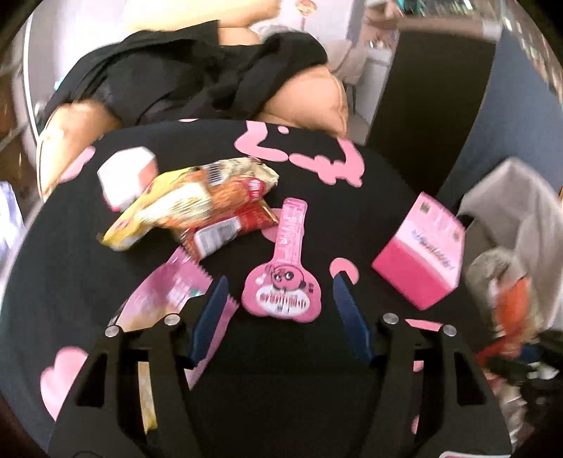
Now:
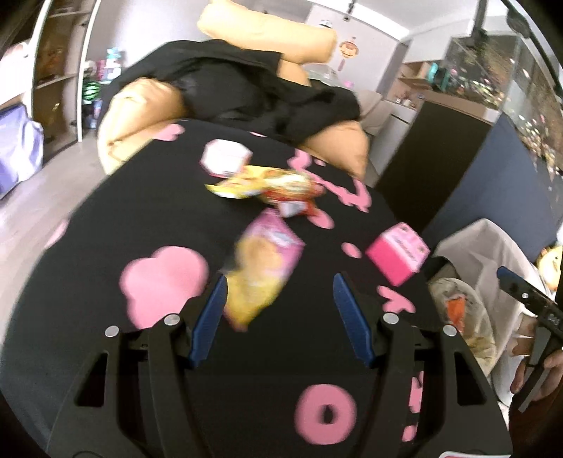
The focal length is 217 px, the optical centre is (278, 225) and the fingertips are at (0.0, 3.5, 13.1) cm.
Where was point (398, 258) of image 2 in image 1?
[424, 271]
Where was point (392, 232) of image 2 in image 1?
[409, 225]
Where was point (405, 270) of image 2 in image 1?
[437, 290]
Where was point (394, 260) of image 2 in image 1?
[419, 277]
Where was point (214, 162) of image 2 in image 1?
[109, 190]
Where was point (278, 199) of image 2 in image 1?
[193, 229]
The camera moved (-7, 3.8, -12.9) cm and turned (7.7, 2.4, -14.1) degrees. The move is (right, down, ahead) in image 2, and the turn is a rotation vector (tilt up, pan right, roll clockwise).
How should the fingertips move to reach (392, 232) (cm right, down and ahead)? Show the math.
Same point in image 1: (409, 225)
Lens distortion: significant, but it mostly cancels in the depth
Corrected for the turn = (409, 225) rotated by (-7.7, -2.4, 14.1) degrees = (392, 285)
Disparity in y = 285 - 232 = 53 px
Pixels from centre = 285 - 225 = 60 px
Depth = (focal length · move down - pixels from centre · move ahead) / disparity = (217 · 3.8 - 60 · (-12.9)) / 53 = (824.6 - (-774)) / 53 = 1598.6 / 53 = 30.2 cm
Right of the camera ≈ 17.5 cm
Down from the camera ≈ 1.1 cm
Offset = (right, down, depth) - fingertips = (17.5, 1.1, 30.2) - (0.0, 3.5, 13.1) = (17.5, -2.4, 17.1) cm
Is that point where the fingertips would close? no
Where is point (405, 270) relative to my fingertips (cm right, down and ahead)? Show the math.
Same point in image 1: (437, 290)
Lens distortion: too large to triangulate
Depth by eye ≈ 26.2 cm
Right of the camera ≈ 17.7 cm
Down from the camera ≈ 6.3 cm
Offset = (right, down, depth) - fingertips = (17.7, 6.3, 26.2) - (0.0, 3.5, 13.1) = (17.7, 2.8, 13.1) cm
Is that point where the fingertips would close? no
